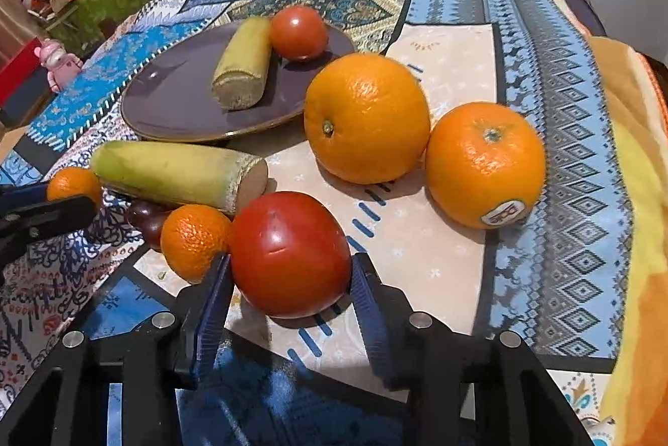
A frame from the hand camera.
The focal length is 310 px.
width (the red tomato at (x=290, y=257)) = 43 mm
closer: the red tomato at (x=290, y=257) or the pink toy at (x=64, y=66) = The red tomato
